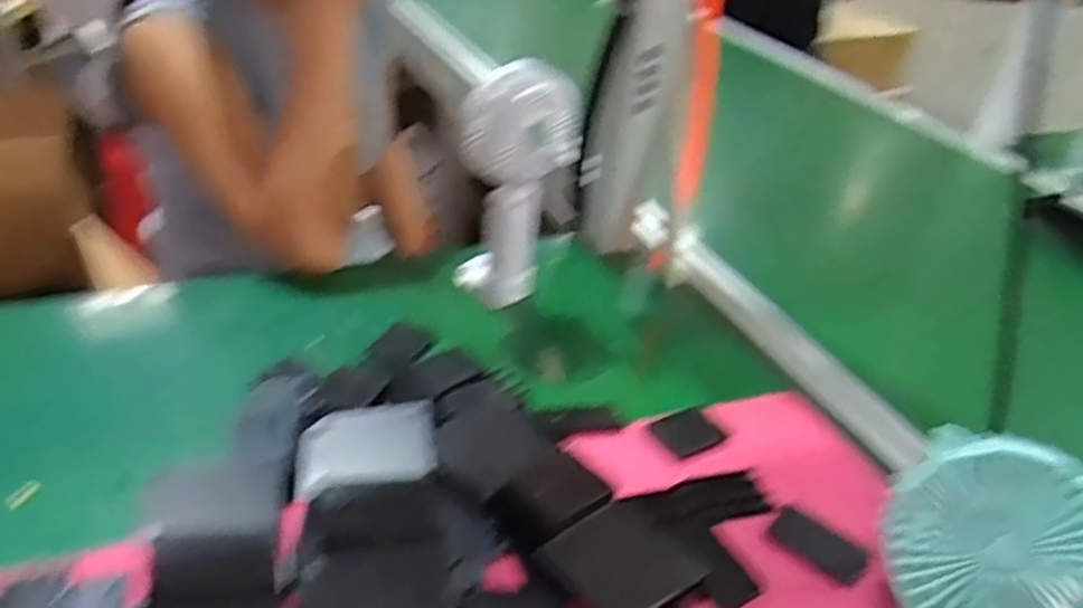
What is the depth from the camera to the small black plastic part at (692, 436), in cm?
55.4
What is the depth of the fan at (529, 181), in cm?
65.0
